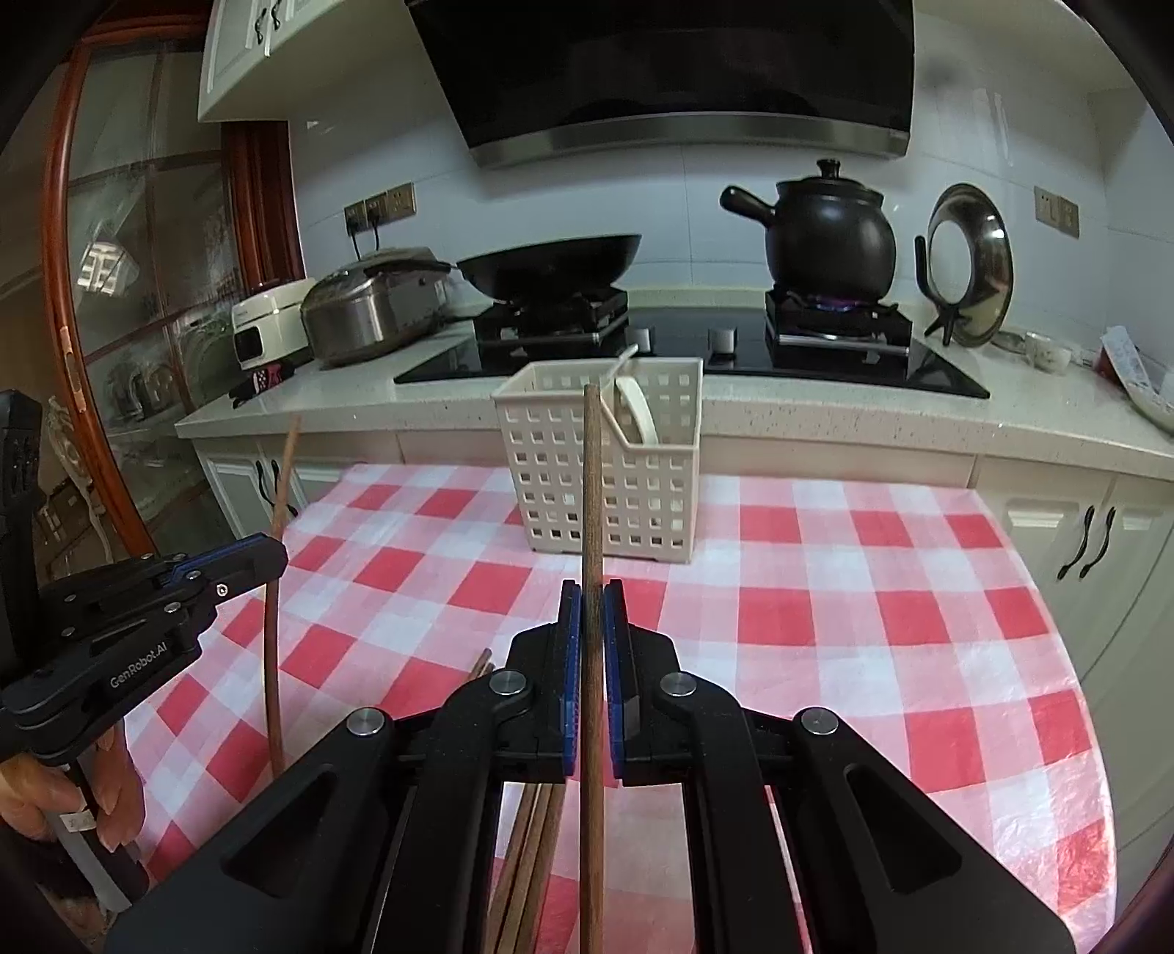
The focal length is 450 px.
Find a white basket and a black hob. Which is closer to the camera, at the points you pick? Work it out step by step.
White basket: pixel (650, 485), depth: about 32.9 cm
Black hob: pixel (931, 365), depth: about 47.1 cm
Compare the depths: 32.9 < 47.1
Closer to the camera: white basket
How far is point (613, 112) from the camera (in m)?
0.645
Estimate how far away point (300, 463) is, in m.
0.688
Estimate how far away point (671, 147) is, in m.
0.746
